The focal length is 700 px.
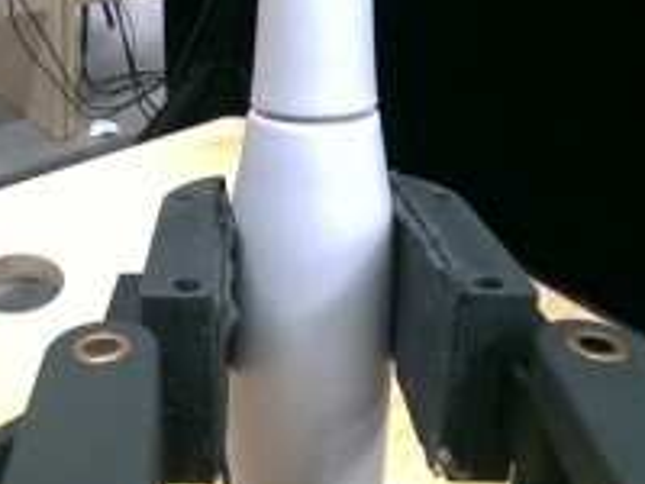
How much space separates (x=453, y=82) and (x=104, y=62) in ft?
3.714

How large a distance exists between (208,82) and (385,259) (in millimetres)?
1340

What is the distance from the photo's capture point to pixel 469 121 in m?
0.826

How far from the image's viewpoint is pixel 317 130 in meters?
0.090

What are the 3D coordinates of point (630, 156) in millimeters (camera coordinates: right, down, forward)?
(287, -82, 696)

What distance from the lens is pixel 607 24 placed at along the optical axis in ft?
2.217

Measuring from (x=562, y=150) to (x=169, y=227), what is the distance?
2.344 feet

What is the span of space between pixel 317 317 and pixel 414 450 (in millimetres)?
247

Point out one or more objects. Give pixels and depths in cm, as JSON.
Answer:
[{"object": "toothbrush", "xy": [311, 295], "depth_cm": 9.4}]

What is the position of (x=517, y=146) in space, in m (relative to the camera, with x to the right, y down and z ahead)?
(0.208, -0.104, 0.786)

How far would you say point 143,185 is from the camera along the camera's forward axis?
45.3 centimetres

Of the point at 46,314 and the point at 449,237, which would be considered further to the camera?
the point at 46,314

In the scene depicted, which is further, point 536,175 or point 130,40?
point 130,40

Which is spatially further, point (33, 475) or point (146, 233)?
point (146, 233)

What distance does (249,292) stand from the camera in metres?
0.096

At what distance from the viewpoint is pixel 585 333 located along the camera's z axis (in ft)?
0.256

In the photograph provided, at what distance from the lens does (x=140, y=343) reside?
0.071 m

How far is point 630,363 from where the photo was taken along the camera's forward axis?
7.4 centimetres
